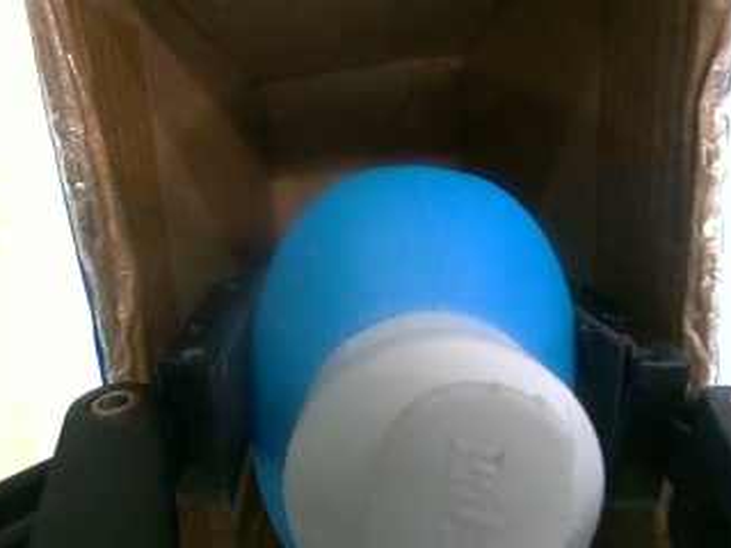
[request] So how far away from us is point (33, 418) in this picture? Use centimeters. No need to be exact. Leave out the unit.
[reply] 27
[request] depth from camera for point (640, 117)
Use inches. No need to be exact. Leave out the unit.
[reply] 3
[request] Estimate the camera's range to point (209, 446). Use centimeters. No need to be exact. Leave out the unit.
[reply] 7
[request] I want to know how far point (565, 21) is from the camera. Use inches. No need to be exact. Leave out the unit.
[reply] 5
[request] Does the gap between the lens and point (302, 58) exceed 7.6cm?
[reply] Yep
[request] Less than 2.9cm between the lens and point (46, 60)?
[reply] Nope
